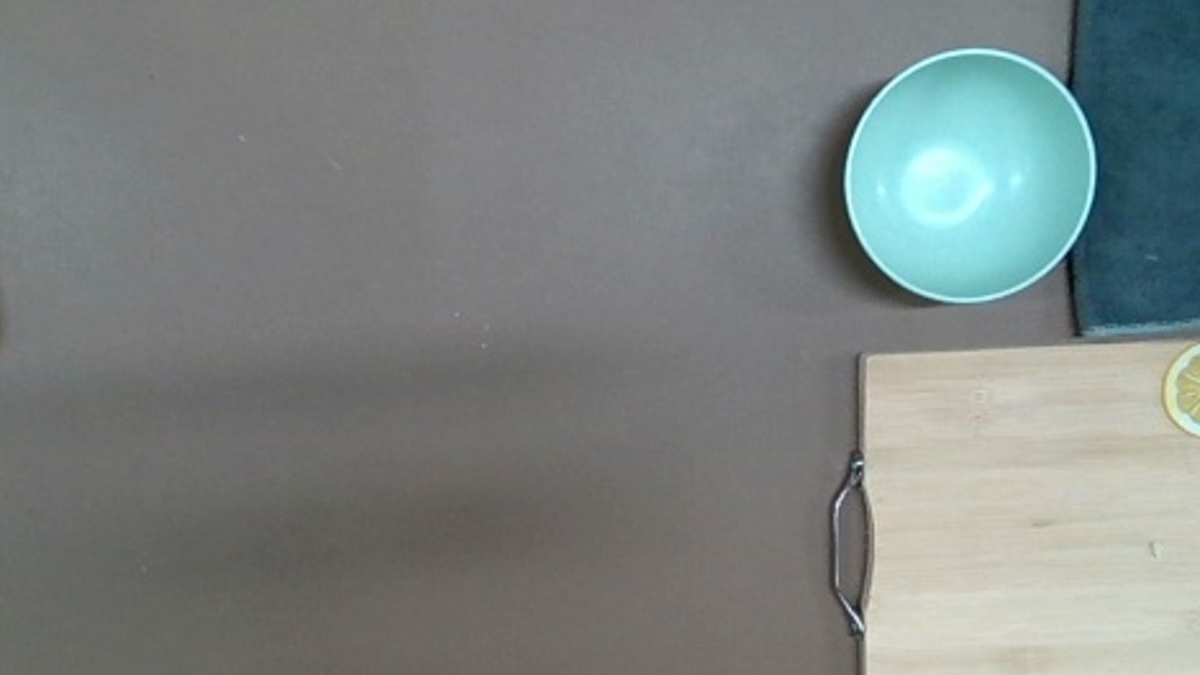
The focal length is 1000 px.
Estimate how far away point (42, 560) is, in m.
0.620
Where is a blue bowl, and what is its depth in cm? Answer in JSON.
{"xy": [973, 155], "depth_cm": 56.3}
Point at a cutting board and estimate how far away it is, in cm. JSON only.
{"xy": [1070, 547], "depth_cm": 59.4}
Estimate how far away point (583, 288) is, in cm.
58.9
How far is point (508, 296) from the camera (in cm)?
59.1
